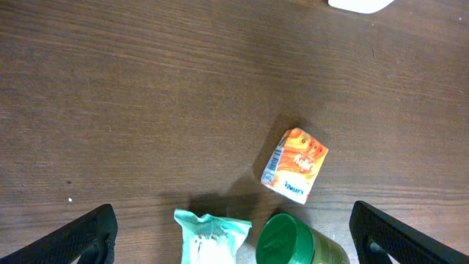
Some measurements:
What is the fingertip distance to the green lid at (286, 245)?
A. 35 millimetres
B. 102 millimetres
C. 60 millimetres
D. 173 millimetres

D.

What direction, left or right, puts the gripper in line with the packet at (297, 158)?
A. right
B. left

A.

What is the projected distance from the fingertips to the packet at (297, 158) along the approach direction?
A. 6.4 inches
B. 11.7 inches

A.

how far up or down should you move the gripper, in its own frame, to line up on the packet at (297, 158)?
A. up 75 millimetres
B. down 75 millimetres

B.

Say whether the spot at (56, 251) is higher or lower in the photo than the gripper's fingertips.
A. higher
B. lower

B.

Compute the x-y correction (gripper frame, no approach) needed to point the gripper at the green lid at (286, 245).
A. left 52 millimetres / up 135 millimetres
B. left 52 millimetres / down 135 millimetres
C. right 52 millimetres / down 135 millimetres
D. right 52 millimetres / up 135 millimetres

C.

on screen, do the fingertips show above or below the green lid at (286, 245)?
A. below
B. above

B.

